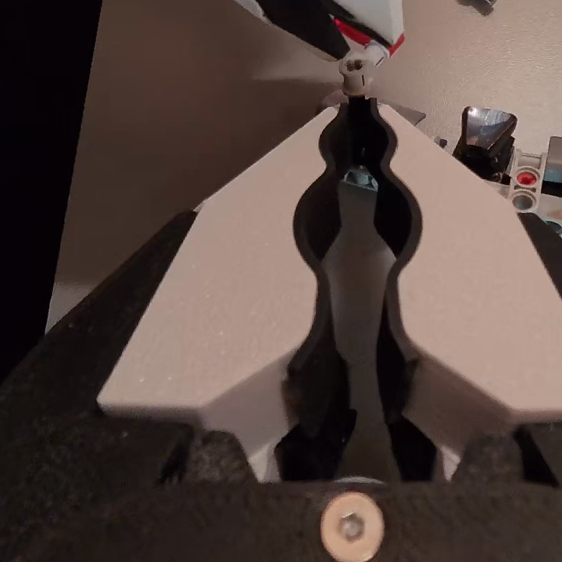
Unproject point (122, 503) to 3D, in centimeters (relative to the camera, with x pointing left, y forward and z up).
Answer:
(1.4, 6.0, -1.9)

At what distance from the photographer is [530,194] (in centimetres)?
12.2

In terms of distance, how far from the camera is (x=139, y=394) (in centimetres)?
7.3

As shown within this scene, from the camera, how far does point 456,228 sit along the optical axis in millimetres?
87

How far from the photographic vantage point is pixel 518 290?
3.03 inches

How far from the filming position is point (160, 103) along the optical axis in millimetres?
186

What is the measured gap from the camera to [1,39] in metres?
0.246

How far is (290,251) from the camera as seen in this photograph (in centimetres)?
8.7

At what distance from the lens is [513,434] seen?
65mm

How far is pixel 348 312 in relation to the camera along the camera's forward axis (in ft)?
0.531
